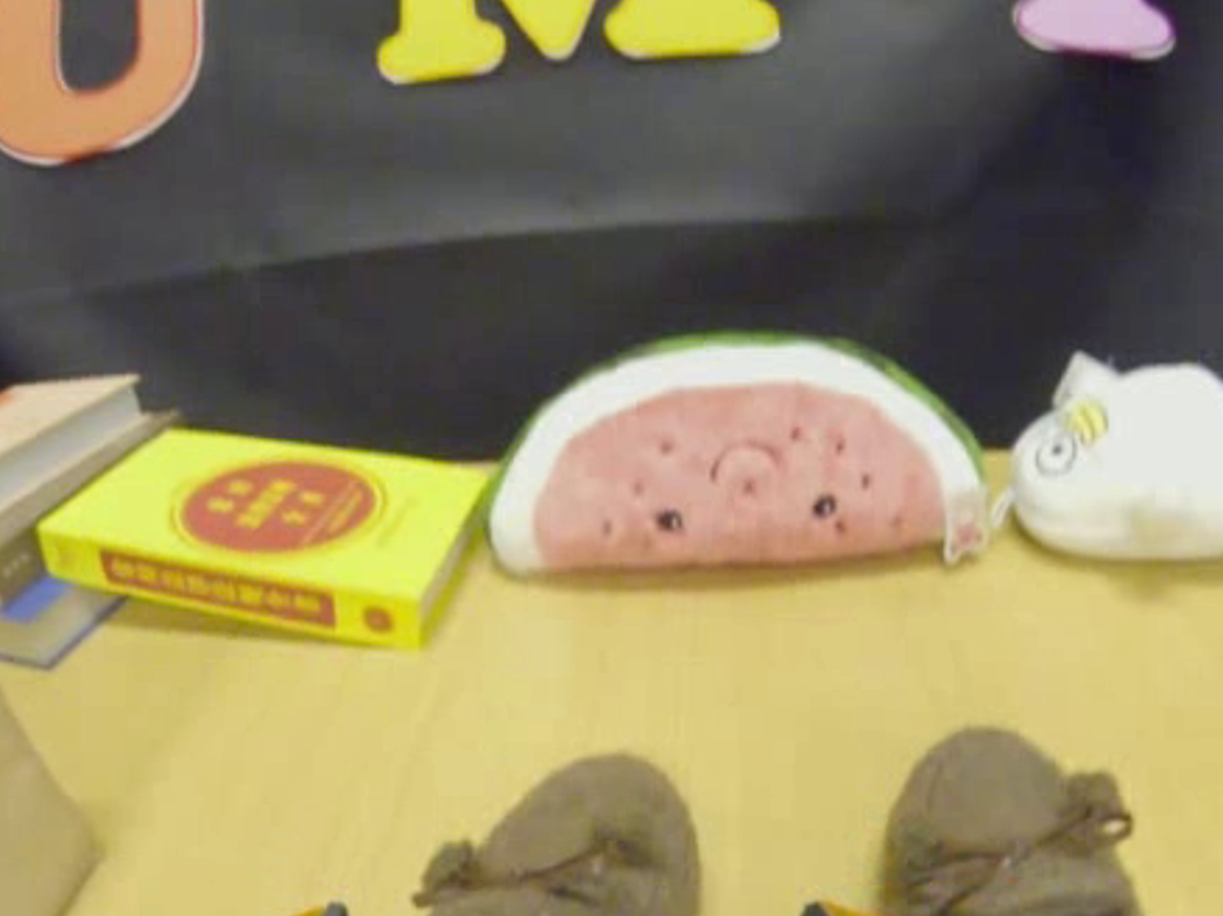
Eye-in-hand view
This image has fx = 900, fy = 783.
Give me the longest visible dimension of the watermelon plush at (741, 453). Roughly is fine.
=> 28 cm
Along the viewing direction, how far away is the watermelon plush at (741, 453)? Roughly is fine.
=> 50 cm
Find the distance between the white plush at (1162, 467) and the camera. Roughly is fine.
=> 46 cm
